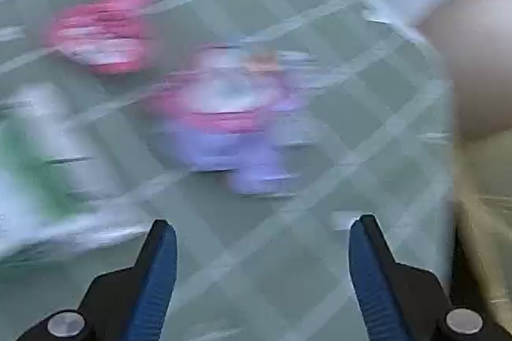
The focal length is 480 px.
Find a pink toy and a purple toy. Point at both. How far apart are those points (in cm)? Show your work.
Pink toy: at (105, 34), depth ≈ 24.3 cm
Purple toy: at (227, 113), depth ≈ 21.4 cm
Offset in the image plane ≈ 7.9 cm
Depth offset = 24.3 - 21.4 = 2.9 cm
Straight-line distance = √(offset in the image plane² + depth offset²) = √(7.9² + 2.9²) = 8.4 cm
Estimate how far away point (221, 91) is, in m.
0.218
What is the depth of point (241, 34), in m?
0.301
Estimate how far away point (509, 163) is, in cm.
33.8
